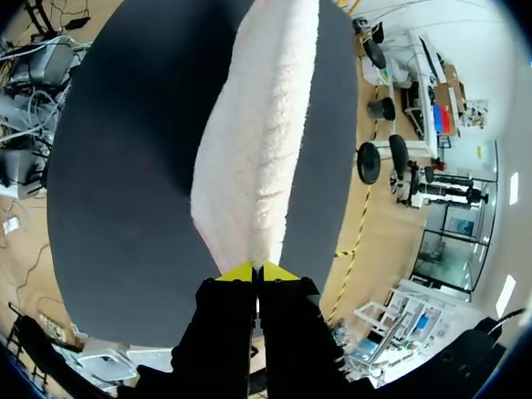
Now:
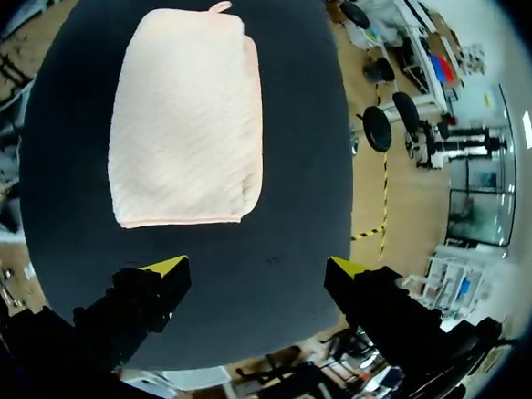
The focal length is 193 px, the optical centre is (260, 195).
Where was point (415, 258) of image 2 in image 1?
[378, 287]
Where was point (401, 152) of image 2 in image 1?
[384, 186]
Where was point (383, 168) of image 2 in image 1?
[365, 198]
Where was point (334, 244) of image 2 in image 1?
[321, 256]
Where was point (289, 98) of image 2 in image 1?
[317, 138]
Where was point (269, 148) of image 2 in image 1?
[296, 174]
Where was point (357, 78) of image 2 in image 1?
[360, 111]
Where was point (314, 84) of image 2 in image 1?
[336, 129]
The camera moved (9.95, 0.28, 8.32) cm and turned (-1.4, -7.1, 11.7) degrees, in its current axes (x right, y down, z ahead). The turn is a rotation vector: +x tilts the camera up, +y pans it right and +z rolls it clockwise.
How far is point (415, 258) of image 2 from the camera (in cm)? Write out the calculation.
In image 1: (378, 287)
Lens distortion: too large to triangulate
Depth ~ 193.0 cm
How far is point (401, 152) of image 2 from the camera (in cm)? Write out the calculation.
In image 1: (384, 186)
Lens distortion: too large to triangulate
Depth ~ 162.9 cm
